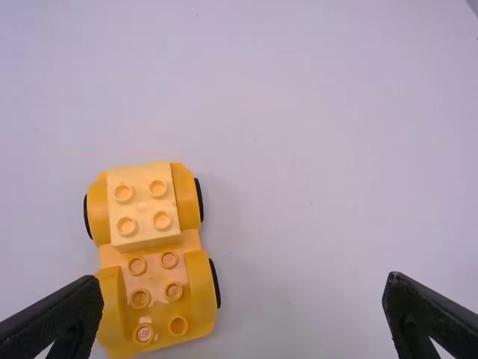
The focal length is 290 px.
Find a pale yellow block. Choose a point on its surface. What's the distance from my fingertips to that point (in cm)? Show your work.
Where the fingertips would meet: at (242, 290), depth ≈ 9.5 cm
Pale yellow block: at (142, 198), depth ≈ 14.0 cm
Forward = object depth - fingertip depth = 14.0 - 9.5 = 4.5 cm
Right of the fingertips ≈ -4.7 cm
Down from the fingertips ≈ -2.7 cm
Distance = √(forward² + right² + down²) = √(4.5² + (-4.7)² + (-2.7)²) = 7.0 cm
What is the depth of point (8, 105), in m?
0.190
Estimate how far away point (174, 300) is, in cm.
13.9
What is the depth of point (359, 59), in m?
0.264
